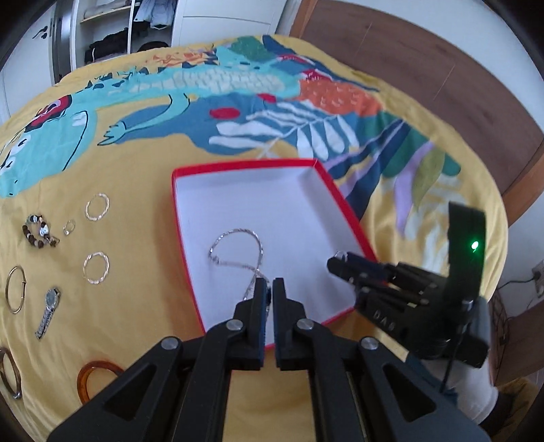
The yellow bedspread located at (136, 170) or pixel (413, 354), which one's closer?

pixel (413, 354)

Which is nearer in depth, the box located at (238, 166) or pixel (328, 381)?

pixel (328, 381)

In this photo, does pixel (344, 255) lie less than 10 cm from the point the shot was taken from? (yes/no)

no

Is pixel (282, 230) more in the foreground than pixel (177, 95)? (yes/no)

yes

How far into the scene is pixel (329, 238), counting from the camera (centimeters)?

27.0

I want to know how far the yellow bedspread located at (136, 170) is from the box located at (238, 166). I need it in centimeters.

15.1

